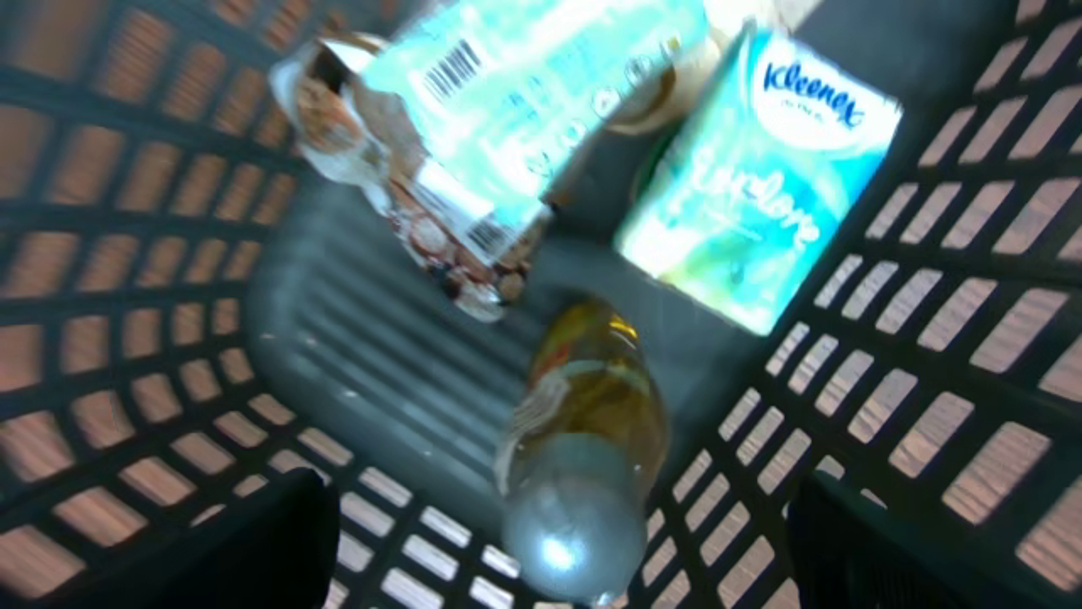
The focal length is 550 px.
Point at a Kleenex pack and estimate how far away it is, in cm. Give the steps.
Location: (761, 170)
Edges: (685, 294), (833, 65)
Apparent size = sqrt((833 - 685)^2 + (294 - 65)^2) = 273 px
Actual size: about 7.3 cm
Depth = focal length * actual size / apparent size = 550 * 7.3 / 273 = 14.7 cm
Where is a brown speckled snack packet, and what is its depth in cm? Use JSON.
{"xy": [425, 222], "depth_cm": 25.2}
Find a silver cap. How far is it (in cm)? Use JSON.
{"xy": [577, 528], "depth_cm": 10.5}
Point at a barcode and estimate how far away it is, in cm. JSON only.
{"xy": [453, 71], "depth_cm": 20.6}
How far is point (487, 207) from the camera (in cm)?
23.1
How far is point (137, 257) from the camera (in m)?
0.20
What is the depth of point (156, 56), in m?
0.17
